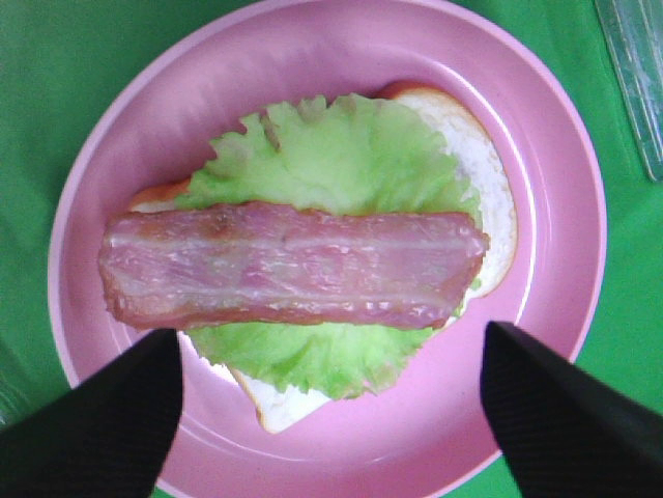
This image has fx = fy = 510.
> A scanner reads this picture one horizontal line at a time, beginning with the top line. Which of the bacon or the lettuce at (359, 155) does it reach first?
the lettuce
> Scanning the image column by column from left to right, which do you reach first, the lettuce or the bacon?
the bacon
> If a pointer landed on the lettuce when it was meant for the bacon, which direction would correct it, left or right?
left
